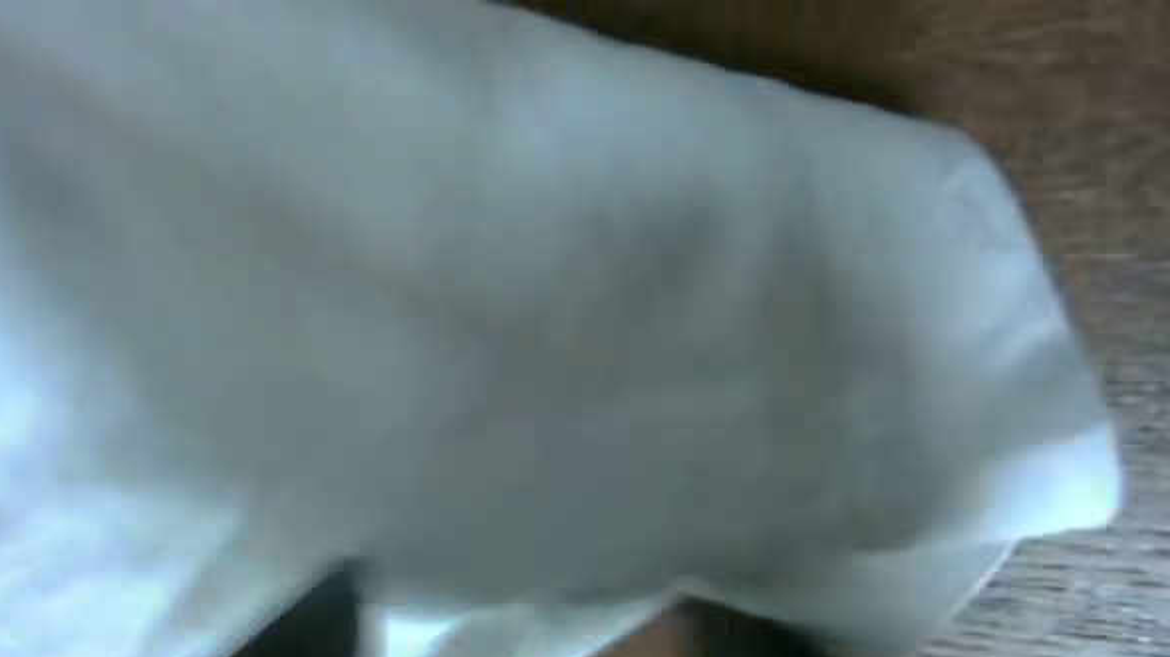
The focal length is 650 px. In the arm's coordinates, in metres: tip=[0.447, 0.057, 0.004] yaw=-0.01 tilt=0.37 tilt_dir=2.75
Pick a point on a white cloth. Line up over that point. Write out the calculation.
White cloth: pixel (436, 288)
Where the gripper would land: (546, 558)
Error right in the image ~ -0.016 m
Error up in the image ~ 0.043 m
Image right, in the arm's axes = (cos(yaw), sin(yaw)) = (cos(-0.01), sin(-0.01)) = (1.000, -0.010)
Image up, in the arm's axes = (-sin(yaw), cos(yaw)) = (0.010, 1.000)
Move = error right * image right + error up * image up = -0.016 * (1.000, -0.010) + 0.043 * (0.010, 1.000) = (-0.016, 0.043) m
Target = tip + move = (0.447, 0.057) + (-0.016, 0.043) = (0.431, 0.100) m
Length of the move = sqrt((-0.016)**2 + 0.043**2) = 0.046 m
Lined up already (within 0.02 m)? 0.046 >= 0.02, so no
